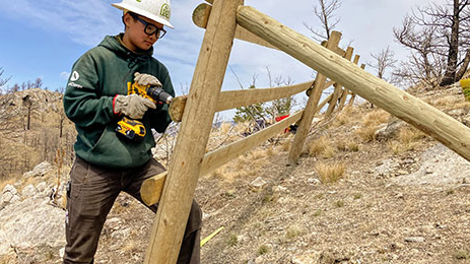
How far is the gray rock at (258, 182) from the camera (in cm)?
456.6
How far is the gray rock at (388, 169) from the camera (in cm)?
409.8
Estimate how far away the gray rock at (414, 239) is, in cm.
232.6
